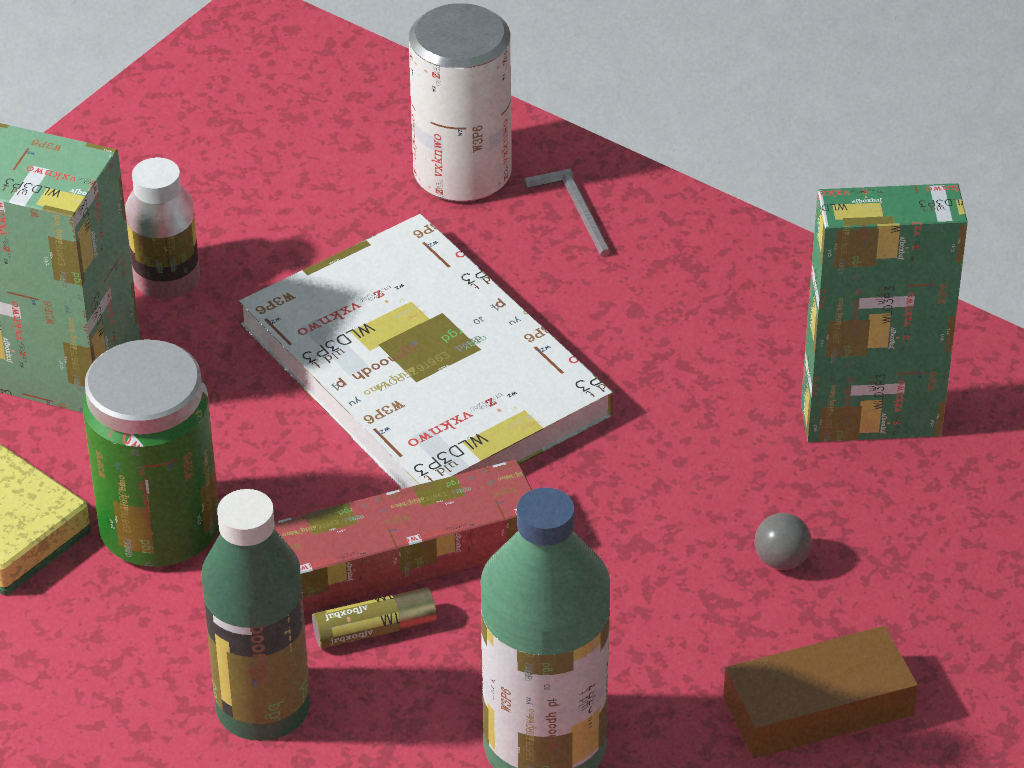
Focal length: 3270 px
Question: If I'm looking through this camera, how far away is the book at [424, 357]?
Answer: 2.05 meters

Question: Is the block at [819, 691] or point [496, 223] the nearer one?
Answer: The block at [819, 691]

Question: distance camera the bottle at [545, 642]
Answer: 1.74 meters

